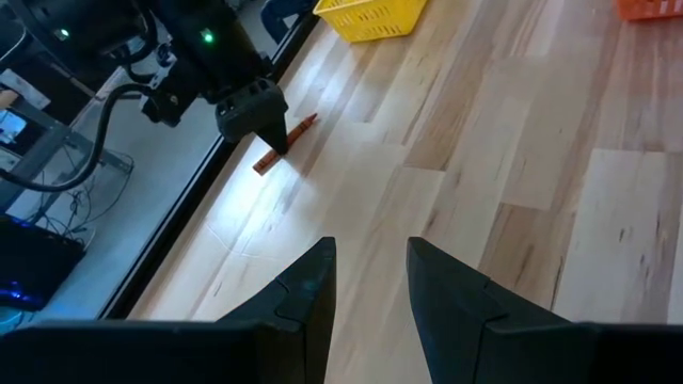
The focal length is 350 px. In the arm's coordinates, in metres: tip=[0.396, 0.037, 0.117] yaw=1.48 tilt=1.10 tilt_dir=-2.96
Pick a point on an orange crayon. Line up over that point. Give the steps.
Orange crayon: at (267, 161)
Spot straight below the gripper: (466, 350)
Offset right in the picture: about -0.166 m
Offset up in the picture: about 0.215 m
Picture right, in the arm's axes = (cos(yaw), sin(yaw)) = (cos(1.48), sin(1.48)) = (0.091, 0.996)
Picture up, in the arm's axes = (-sin(yaw), cos(yaw)) = (-0.996, 0.091)
Move = offset right * picture right + offset up * picture up = -0.166 * (0.091, 0.996) + 0.215 * (-0.996, 0.091) = (-0.229, -0.146) m
Goal = tip + move = (0.396, 0.037) + (-0.229, -0.146) = (0.167, -0.109) m
Length of the move = sqrt((-0.229)^2 + (-0.146)^2) = 0.272 m
Lined up to begin with (within 0.02 m)? 0.272 >= 0.02, so no
